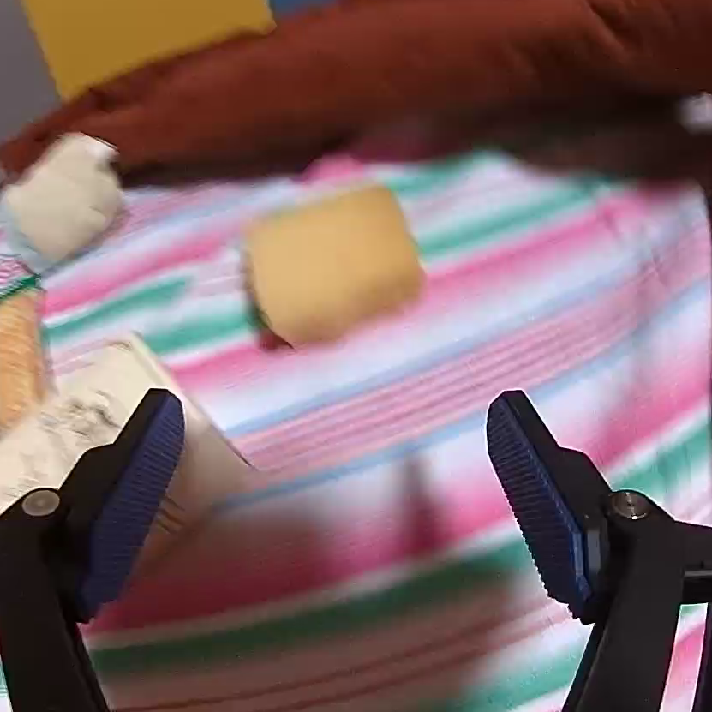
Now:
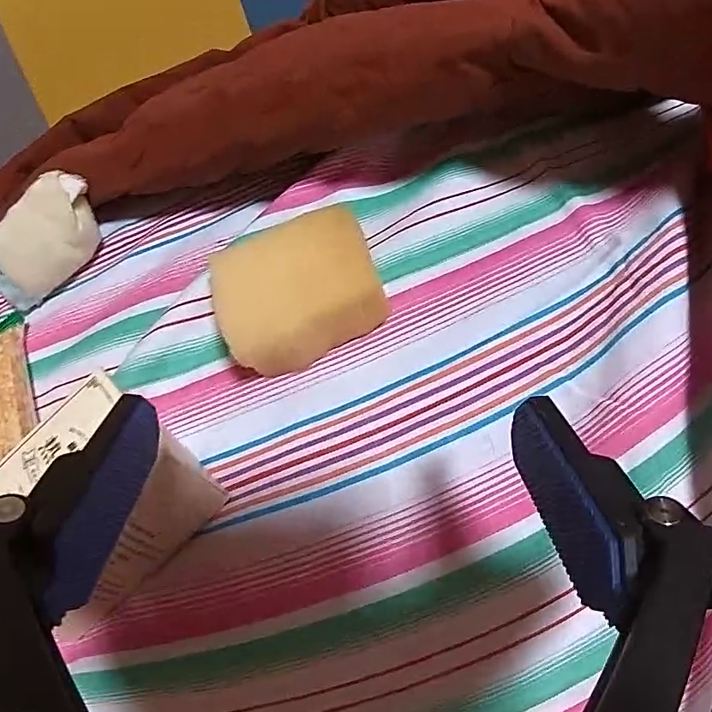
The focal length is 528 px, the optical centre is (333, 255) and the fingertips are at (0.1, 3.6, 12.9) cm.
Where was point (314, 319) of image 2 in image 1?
[352, 294]
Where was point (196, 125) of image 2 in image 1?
[232, 99]
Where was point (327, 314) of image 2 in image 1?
[365, 289]
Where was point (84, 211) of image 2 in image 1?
[110, 177]
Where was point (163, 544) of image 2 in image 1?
[187, 518]
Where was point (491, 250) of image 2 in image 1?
[526, 235]
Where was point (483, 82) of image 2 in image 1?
[526, 74]
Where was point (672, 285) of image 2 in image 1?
[697, 280]
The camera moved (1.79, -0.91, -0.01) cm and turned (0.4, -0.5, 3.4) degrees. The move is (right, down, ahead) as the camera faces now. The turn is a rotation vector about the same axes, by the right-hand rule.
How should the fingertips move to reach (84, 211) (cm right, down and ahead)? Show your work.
In image 1: (110, 177)
Lens distortion: too large to triangulate
Depth ~ 28.1 cm
Right of the camera ~ -14.4 cm
Down from the camera ~ -2.6 cm
Offset = (right, down, depth) - fingertips = (-14.4, -2.6, 28.1) - (0.1, 3.6, 12.9) = (-14.5, -6.2, 15.2) cm
Between the fingers? no
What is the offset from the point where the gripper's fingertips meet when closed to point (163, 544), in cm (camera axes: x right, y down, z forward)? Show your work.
In image 1: (187, 518)
Lens distortion: too large to triangulate
Depth ~ 16.4 cm
Right of the camera ~ -6.2 cm
Down from the camera ~ 10.5 cm
Offset = (right, down, depth) - fingertips = (-6.2, 10.5, 16.4) - (0.1, 3.6, 12.9) = (-6.3, 6.9, 3.5) cm
Between the fingers? no
